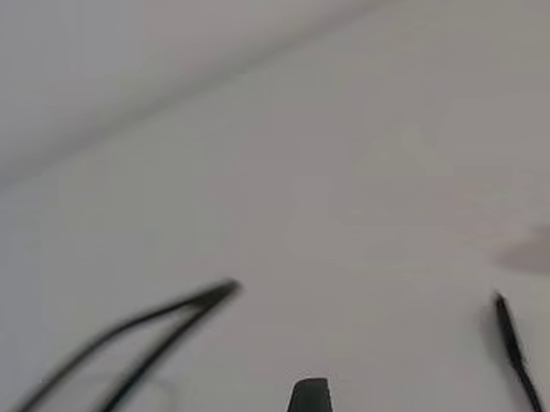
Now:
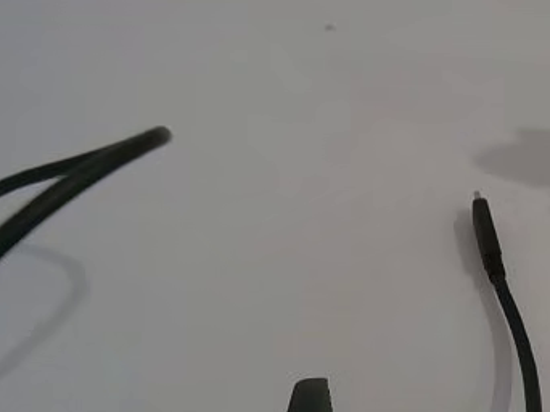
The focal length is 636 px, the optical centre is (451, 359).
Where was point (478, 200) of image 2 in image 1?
[498, 299]
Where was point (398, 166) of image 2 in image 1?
[429, 273]
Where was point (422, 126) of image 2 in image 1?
[448, 235]
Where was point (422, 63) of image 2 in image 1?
[446, 180]
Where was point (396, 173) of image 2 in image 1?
[428, 279]
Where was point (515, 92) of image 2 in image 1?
[528, 195]
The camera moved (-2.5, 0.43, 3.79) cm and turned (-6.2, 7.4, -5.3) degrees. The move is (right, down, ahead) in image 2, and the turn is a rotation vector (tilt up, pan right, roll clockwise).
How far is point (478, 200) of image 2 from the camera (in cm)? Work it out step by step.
Same point in image 1: (498, 299)
Lens distortion: small
Corrected for the turn = (498, 299) rotated by (6.2, -7.4, 5.3) degrees = (425, 230)
Parallax in x = 425 - 478 = -53 px
Pixels from centre = 425 - 451 = -26 px
Depth = (focal length · move right - pixels from centre · move ahead) / parallax = (636 · (-2.5) - (-26) · 3.79) / (-53) = (-1590 - (-98.54)) / (-53) = -1491.46 / (-53) = 28.1 cm
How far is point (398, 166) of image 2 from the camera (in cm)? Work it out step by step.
Same point in image 1: (429, 273)
Lens distortion: small
Corrected for the turn = (429, 273) rotated by (6.2, -7.4, 5.3) degrees = (356, 194)
Parallax in x = 356 - 398 = -42 px
Pixels from centre = 356 - 451 = -95 px
Depth = (focal length · move right - pixels from centre · move ahead) / parallax = (636 · (-2.5) - (-95) · 3.79) / (-42) = (-1590 - (-360.05)) / (-42) = -1229.95 / (-42) = 29.3 cm
